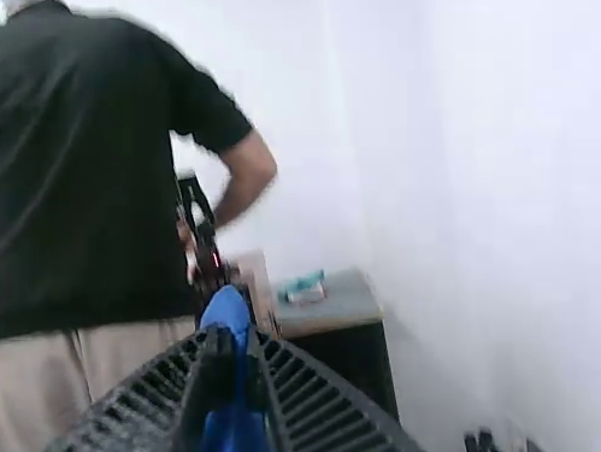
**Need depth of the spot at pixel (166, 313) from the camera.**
752 mm.

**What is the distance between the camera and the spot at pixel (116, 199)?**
721 mm.

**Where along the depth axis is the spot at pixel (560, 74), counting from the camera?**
820 mm.

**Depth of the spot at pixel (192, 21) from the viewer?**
1556 mm.

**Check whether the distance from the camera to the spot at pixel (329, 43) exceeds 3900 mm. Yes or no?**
No.

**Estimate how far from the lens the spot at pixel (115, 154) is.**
723 mm.

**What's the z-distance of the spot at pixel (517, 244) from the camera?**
1011 mm.

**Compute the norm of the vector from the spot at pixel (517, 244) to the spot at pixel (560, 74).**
317 mm.

